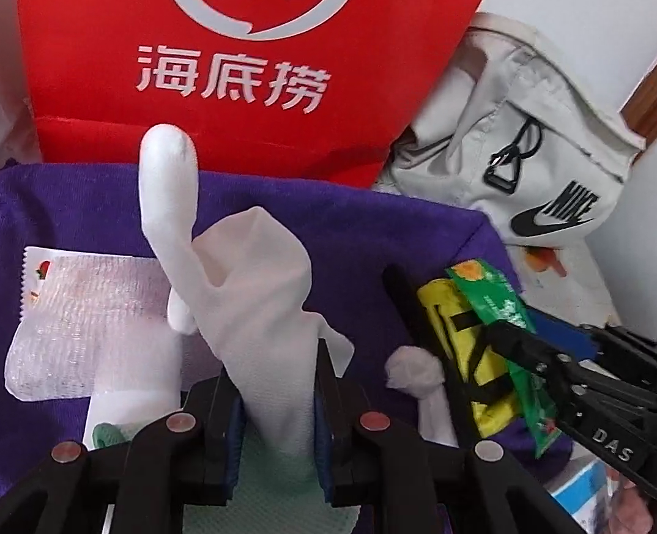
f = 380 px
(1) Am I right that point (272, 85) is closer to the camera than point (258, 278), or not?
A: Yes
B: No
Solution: B
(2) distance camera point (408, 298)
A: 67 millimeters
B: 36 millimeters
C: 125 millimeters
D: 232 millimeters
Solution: D
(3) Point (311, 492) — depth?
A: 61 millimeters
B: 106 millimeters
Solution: B
